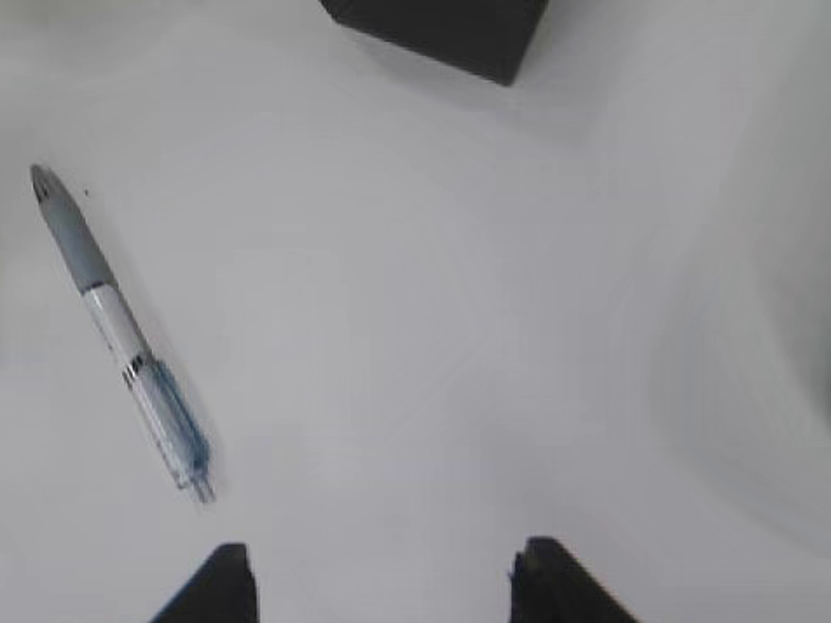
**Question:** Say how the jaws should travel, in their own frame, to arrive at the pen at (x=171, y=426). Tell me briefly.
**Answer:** Move 7.5 cm left, 7.4 cm down and 18.9 cm forward.

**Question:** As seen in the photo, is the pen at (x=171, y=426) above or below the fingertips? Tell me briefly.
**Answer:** The pen at (x=171, y=426) appears above the fingertips in the photo.

